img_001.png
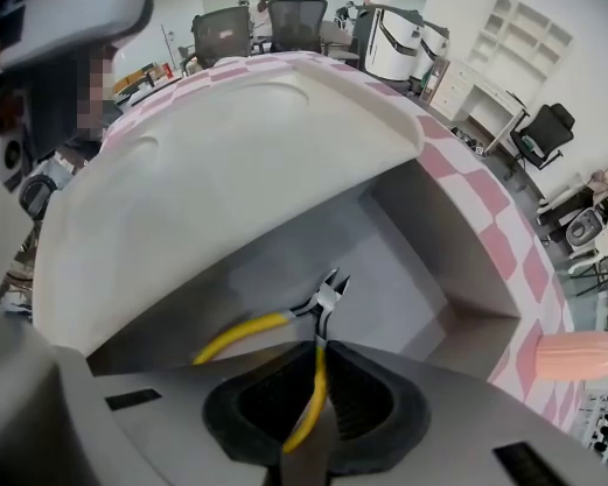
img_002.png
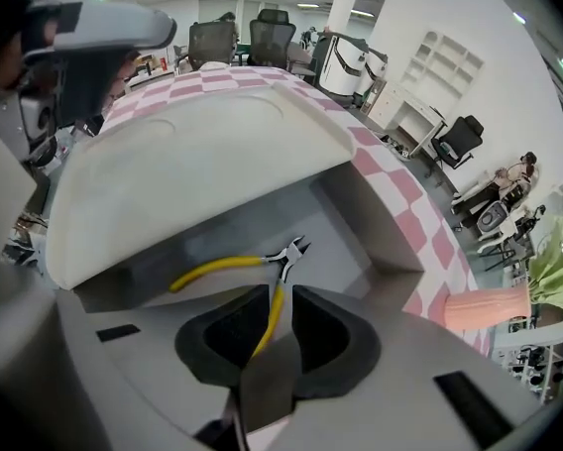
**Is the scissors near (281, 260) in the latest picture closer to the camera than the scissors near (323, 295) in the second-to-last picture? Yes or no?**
No

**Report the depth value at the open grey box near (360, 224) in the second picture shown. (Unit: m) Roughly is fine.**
0.15 m

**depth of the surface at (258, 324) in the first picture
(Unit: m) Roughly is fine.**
0.10 m

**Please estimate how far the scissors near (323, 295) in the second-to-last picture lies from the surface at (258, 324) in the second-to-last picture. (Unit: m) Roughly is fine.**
0.05 m

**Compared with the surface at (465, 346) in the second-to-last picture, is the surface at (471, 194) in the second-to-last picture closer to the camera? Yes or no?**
No

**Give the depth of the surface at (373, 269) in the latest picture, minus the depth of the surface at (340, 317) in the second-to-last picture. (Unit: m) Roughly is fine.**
0.04 m

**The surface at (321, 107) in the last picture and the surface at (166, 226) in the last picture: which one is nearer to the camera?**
The surface at (166, 226) in the last picture

